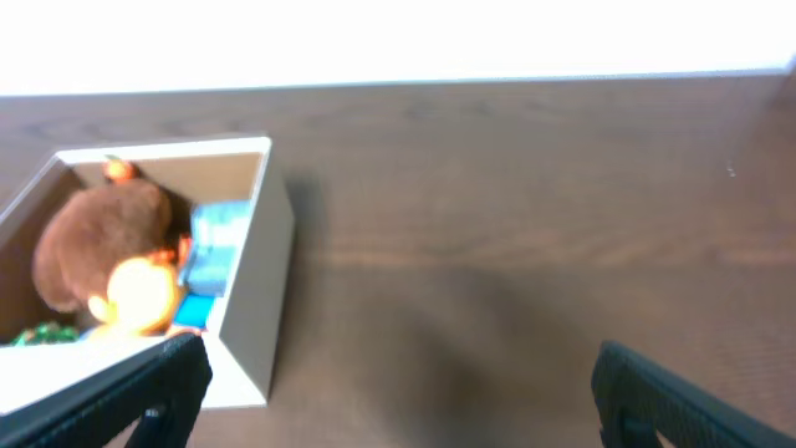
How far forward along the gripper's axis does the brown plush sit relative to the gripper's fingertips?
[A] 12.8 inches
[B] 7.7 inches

[B]

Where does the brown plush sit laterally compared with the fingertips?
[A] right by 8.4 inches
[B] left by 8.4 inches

[B]

